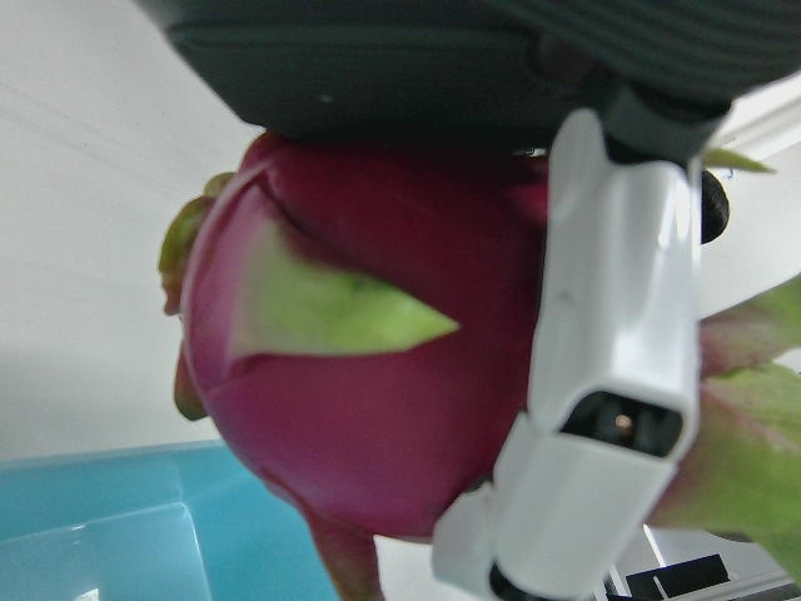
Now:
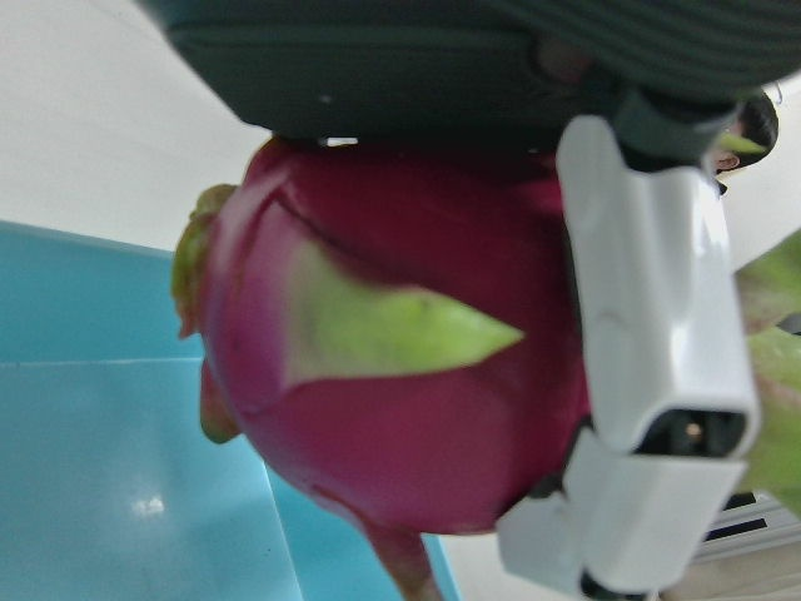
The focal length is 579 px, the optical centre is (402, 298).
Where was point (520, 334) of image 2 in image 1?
moved
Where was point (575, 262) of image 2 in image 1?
moved
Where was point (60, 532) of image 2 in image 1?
out of view
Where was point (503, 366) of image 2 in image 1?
moved
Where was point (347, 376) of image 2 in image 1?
moved
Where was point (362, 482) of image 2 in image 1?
moved
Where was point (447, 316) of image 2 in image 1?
moved
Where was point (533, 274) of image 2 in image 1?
moved
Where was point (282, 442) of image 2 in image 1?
on the gripper
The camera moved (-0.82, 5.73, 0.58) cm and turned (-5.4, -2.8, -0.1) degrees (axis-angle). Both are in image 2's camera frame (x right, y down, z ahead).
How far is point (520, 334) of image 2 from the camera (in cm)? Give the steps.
In image 1: it moved, so can't triangulate
Depth by eye ~ 9.1 cm
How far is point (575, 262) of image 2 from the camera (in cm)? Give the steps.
In image 1: it moved, so can't triangulate
Depth by eye ~ 8.2 cm
